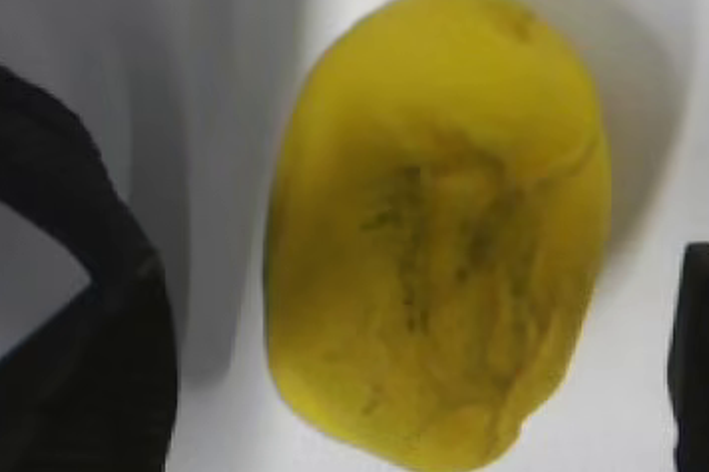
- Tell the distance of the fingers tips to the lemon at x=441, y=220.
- 1.3 cm
